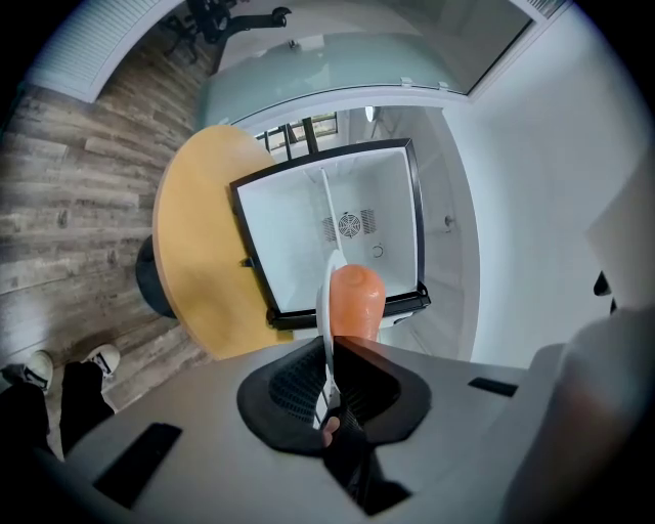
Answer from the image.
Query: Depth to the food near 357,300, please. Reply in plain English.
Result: The picture puts the food near 357,300 at a depth of 11.5 cm.
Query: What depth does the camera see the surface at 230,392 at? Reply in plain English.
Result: The estimated depth of the surface at 230,392 from the camera is 4.5 cm.
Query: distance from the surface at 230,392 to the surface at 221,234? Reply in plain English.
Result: As the crow flies, the surface at 230,392 to the surface at 221,234 is 37.9 cm.
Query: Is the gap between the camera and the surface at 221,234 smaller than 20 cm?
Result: No.
